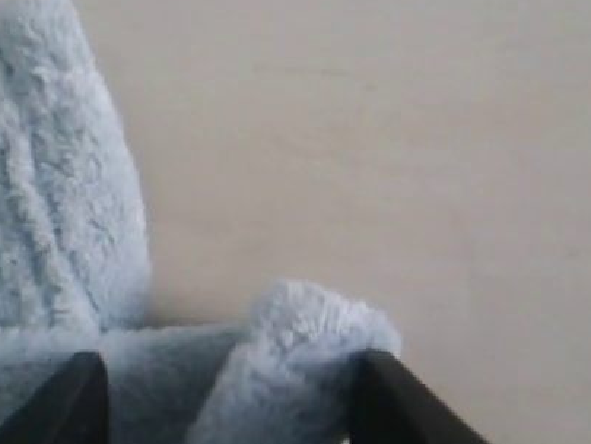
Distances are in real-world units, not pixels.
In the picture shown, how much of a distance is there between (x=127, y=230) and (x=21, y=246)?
20mm

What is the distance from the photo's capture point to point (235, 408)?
0.113 meters

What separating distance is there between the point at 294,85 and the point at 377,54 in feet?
0.055

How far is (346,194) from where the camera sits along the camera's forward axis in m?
0.140

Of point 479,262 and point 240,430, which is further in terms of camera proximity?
point 479,262

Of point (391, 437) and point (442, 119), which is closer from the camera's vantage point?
point (391, 437)

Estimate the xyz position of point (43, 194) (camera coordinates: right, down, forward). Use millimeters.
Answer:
(-46, -5, 129)

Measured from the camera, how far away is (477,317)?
140 mm

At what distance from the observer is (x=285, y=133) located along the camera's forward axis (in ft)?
0.455

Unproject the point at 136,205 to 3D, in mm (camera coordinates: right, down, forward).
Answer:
(-31, -3, 137)

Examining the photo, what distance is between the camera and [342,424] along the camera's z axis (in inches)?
4.71

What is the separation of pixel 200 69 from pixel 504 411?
8.7 centimetres

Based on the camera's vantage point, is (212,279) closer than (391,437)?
No

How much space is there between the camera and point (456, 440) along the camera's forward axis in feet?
0.302

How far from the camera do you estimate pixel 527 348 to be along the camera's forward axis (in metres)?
0.140

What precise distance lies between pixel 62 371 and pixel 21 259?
0.110ft

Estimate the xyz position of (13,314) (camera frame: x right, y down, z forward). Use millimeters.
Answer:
(-52, 17, 129)

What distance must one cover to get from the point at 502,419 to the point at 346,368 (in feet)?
0.134

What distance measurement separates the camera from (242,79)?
0.138 m

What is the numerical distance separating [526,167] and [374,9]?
0.041 m

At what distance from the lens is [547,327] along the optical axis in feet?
0.460
